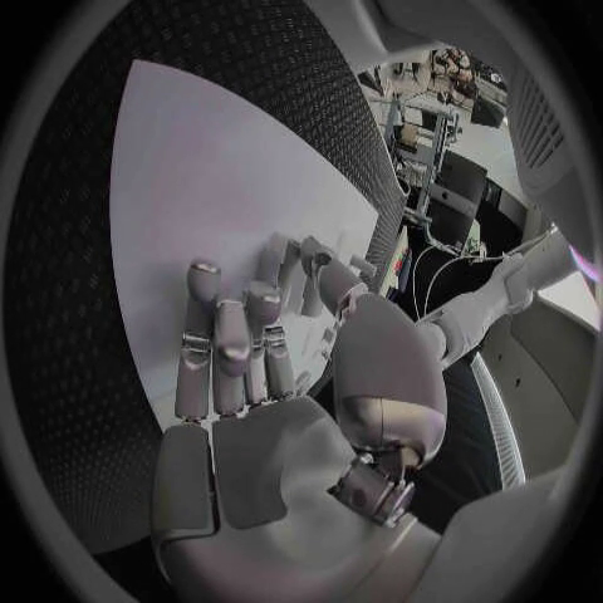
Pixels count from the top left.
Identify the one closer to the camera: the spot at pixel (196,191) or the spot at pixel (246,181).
The spot at pixel (196,191)
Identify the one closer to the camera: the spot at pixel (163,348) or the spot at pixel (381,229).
The spot at pixel (163,348)
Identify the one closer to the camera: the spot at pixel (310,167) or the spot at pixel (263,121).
The spot at pixel (263,121)
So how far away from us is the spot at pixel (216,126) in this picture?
6.7 cm
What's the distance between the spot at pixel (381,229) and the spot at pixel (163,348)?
45.0 cm
